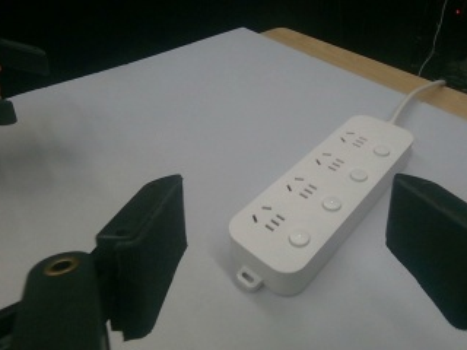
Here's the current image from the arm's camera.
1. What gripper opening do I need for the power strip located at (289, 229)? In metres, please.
approximately 0.071 metres
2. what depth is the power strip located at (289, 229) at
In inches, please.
approximately 9.1 inches
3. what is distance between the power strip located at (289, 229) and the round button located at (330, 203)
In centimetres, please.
approximately 4.1 centimetres
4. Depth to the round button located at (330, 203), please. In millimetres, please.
approximately 246 millimetres
